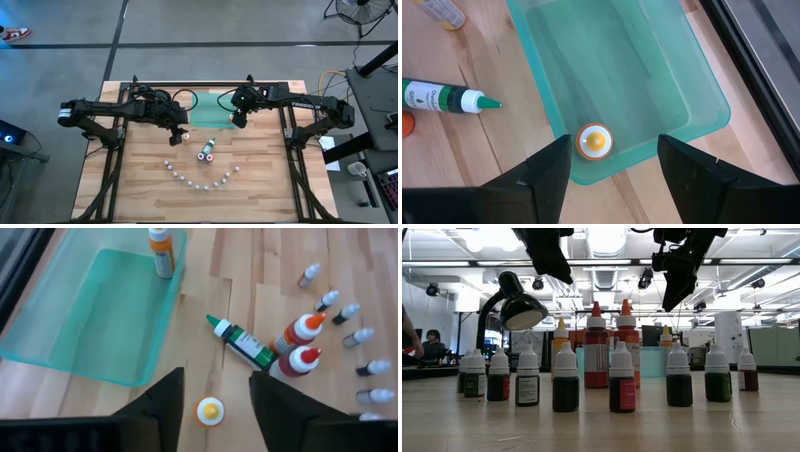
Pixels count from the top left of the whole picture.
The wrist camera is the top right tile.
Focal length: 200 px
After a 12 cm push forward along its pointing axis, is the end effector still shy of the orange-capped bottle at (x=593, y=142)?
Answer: no
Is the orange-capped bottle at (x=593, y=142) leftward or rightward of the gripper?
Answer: left
